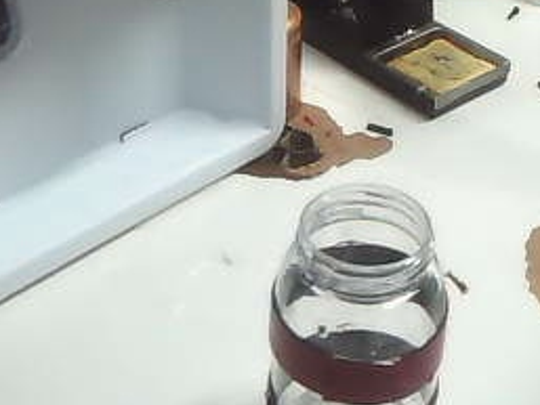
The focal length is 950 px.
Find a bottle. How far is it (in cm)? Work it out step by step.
Location: (358, 292)
Opposite edges: (269, 331), (440, 353)
Size in pixels = √((440 − 269)² + (353 − 331)²) = 172 px
Real size ≈ 5.7 cm
Depth = focal length × real size / size in pixels = 950 × 5.7 / 172 = 31.5 cm
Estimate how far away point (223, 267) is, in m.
0.467
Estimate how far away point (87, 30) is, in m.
0.456
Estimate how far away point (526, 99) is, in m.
0.586
